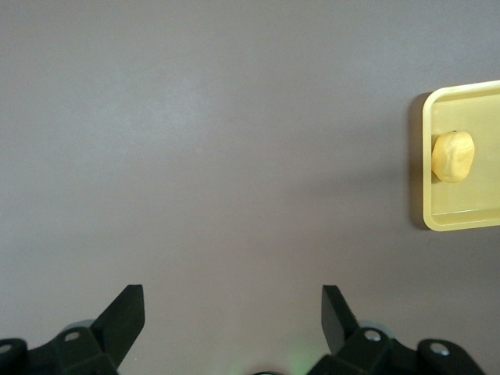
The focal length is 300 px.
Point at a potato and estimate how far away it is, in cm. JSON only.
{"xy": [452, 155], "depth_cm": 51.1}
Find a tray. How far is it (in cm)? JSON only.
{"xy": [469, 220], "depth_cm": 56.4}
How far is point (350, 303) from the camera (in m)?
0.635
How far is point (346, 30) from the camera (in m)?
0.521
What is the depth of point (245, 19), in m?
0.526
